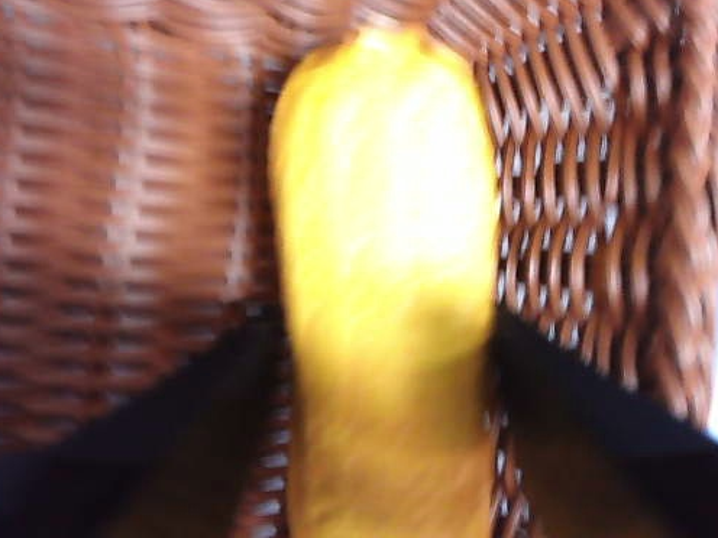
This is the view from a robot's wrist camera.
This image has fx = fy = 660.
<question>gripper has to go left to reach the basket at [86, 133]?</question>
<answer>yes</answer>
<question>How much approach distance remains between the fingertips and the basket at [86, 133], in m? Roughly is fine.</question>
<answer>0.02 meters</answer>
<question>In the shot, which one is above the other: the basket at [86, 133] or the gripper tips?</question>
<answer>the basket at [86, 133]</answer>
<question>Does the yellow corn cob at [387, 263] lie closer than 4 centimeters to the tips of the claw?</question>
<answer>yes</answer>
